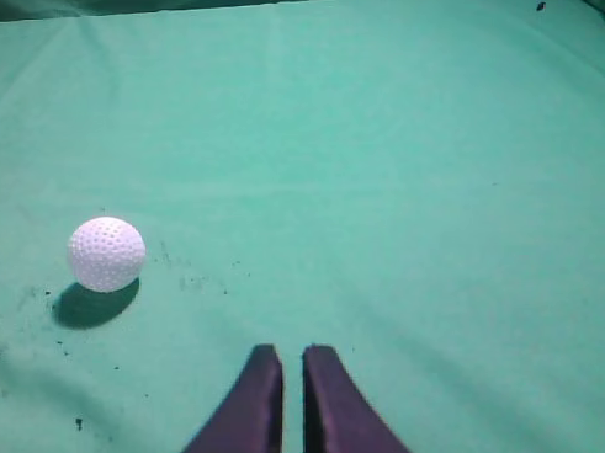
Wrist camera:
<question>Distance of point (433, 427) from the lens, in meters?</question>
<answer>0.252 m</answer>
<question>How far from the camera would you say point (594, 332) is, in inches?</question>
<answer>11.2 in</answer>
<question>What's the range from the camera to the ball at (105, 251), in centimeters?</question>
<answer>30.6 cm</answer>
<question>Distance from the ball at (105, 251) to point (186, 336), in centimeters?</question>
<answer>6.0 cm</answer>
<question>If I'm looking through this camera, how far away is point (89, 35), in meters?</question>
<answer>0.635 m</answer>
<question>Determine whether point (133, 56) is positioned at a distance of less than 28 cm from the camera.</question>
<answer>no</answer>
